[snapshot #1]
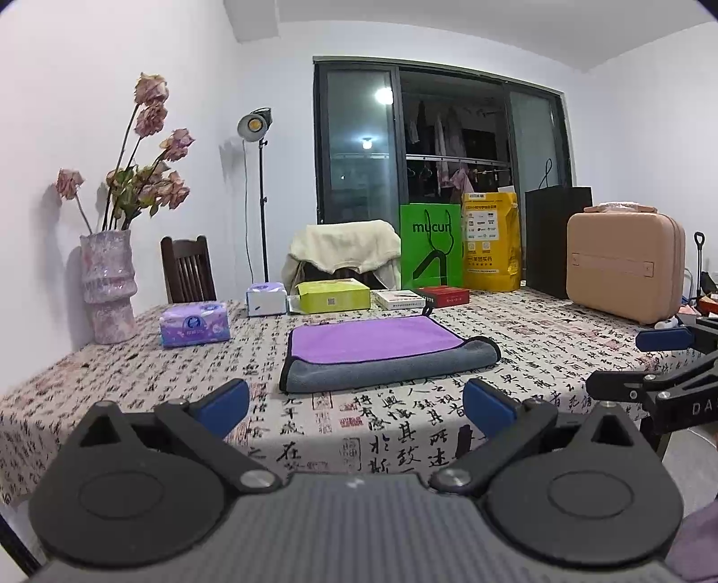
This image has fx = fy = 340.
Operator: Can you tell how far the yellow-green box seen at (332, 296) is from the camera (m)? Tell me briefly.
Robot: Depth: 0.811 metres.
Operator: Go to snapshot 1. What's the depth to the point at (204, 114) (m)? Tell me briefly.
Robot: Looks like 1.460 metres.
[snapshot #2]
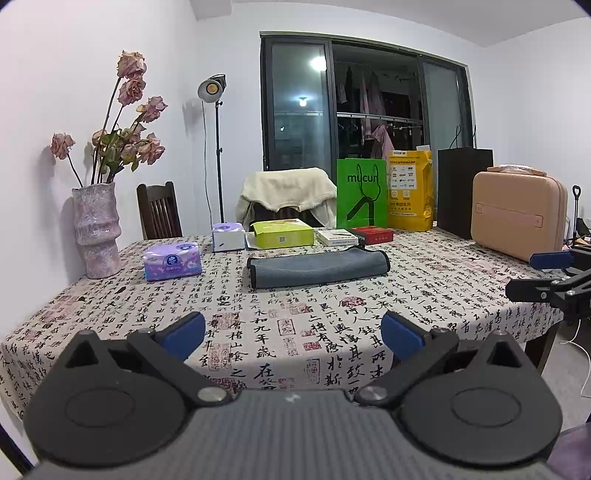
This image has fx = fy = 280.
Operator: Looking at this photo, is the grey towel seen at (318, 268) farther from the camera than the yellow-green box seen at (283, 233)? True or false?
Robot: false
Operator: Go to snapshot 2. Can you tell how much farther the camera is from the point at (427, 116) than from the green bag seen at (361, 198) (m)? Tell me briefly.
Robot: Roughly 1.470 metres farther from the camera.
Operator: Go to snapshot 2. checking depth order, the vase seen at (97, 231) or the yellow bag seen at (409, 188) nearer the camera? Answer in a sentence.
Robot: It's the vase.
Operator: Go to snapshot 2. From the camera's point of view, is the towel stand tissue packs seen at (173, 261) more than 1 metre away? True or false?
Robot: false
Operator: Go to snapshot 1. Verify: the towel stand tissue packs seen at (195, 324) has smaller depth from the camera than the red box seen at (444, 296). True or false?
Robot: true
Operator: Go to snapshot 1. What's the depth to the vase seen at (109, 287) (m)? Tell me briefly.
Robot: Around 0.560 metres.
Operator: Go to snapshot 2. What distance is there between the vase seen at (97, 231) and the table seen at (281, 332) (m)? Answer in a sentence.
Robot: That's roughly 0.529 metres.
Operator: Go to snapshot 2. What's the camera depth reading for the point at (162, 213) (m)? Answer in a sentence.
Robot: The camera is 1.293 metres from the point at (162, 213).
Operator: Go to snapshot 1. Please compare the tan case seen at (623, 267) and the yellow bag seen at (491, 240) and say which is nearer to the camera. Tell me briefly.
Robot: Should be the tan case.
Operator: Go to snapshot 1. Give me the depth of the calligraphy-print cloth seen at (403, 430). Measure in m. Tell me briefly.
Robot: About 0.312 metres from the camera.
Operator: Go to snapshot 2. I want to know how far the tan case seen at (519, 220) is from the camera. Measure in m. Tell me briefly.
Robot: Approximately 0.552 metres.
